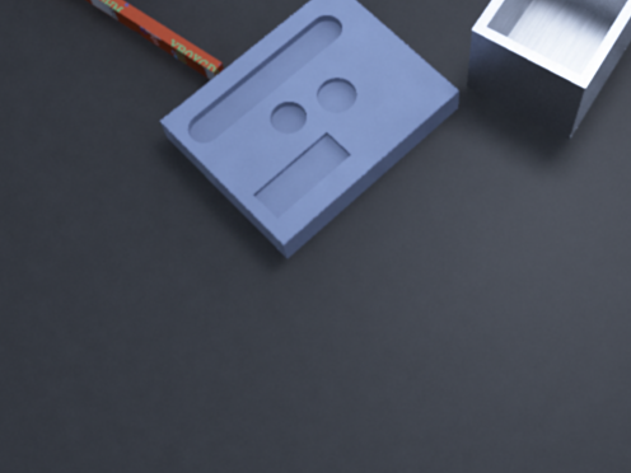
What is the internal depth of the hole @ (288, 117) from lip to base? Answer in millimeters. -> approximately 6 millimetres
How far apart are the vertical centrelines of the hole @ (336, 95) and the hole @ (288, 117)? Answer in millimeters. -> approximately 36 millimetres
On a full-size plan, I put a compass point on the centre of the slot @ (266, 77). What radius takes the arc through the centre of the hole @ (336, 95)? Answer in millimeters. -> approximately 50 millimetres
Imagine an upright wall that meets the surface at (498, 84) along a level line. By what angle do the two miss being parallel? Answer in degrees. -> approximately 0 deg
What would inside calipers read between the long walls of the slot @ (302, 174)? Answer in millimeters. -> approximately 24 millimetres
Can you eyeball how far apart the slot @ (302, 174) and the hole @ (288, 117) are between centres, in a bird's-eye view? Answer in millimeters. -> approximately 44 millimetres
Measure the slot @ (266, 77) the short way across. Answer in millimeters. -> approximately 23 millimetres
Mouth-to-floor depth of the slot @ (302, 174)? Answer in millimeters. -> approximately 5 millimetres
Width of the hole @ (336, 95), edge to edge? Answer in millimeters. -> approximately 27 millimetres
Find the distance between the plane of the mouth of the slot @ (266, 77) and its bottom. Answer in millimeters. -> approximately 8 millimetres
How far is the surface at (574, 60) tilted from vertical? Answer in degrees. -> approximately 90 deg
